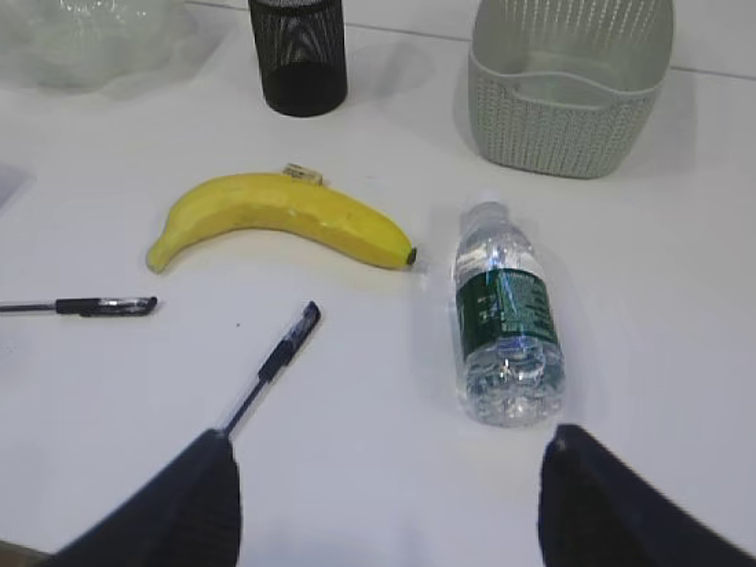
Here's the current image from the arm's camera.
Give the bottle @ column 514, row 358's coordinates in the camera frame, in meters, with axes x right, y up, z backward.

(0.071, -0.032, -0.390)

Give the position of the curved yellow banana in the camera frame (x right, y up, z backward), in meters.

(-0.082, 0.075, -0.503)

